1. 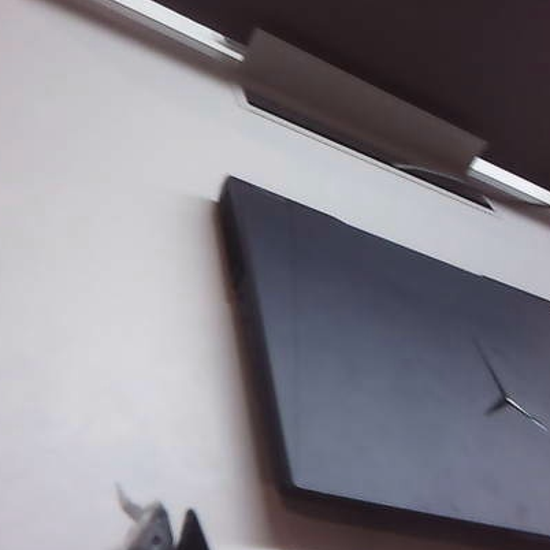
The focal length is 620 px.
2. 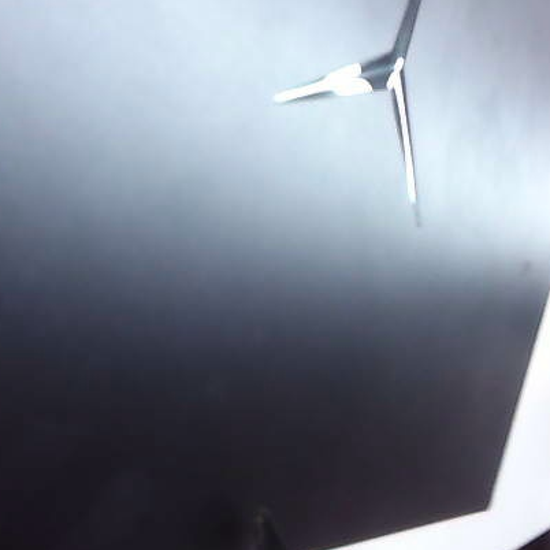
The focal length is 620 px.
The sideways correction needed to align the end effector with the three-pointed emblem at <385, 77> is 4 cm right.
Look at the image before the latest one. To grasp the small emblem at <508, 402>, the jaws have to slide right.
